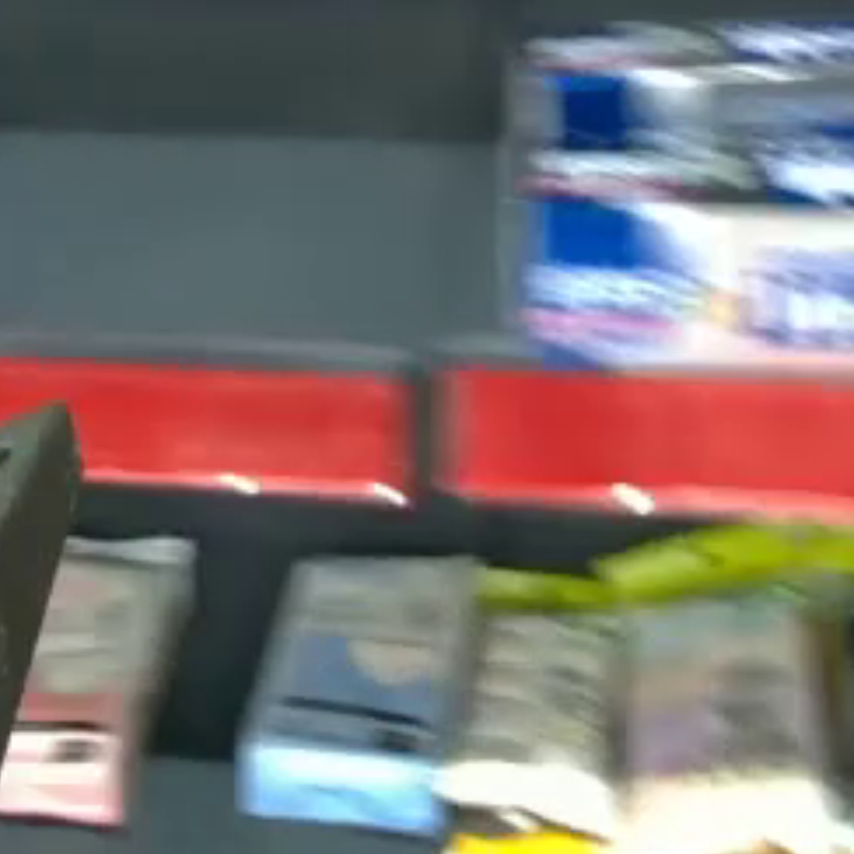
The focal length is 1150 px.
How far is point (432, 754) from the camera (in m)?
0.674
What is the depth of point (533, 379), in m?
0.347
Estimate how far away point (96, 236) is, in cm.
41.7
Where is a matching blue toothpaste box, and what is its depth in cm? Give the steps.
Pixel: (365, 677)
Edge pixels: (340, 825), (373, 561)
Size in pixels = sqrt((373 - 340)^2 + (825 - 561)^2) = 266 px
Actual size ≈ 17.4 cm
Distance = focal length * actual size / size in pixels = 1150 * 17.4 / 266 = 75.2 cm
